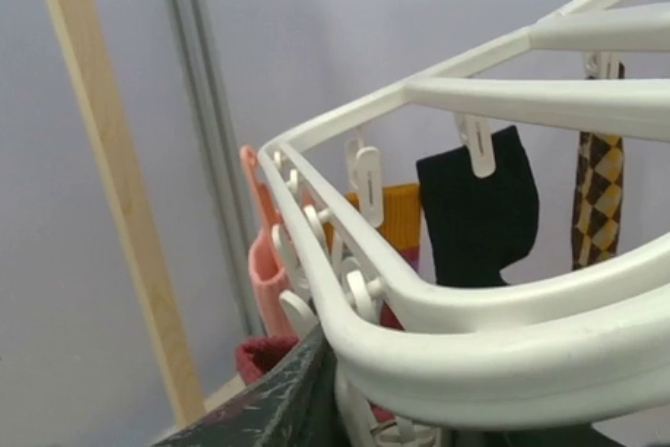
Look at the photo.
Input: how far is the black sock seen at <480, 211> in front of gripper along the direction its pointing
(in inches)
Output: Approximately 8.2 in.
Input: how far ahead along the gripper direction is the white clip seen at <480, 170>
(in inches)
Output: Roughly 8.6 in ahead of the tips.
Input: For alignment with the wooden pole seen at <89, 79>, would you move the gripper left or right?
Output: Looks like left.
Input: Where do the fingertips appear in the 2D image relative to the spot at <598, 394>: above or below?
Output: The fingertips appear above the spot at <598, 394> in the 2D image.
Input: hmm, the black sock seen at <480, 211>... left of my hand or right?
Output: I'd say right.
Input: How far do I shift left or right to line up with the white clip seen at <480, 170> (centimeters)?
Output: That's 4.7 cm right.
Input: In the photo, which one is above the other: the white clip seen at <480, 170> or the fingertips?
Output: In the photo, the white clip seen at <480, 170> is above the fingertips.
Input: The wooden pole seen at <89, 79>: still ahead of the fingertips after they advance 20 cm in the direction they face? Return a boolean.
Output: True
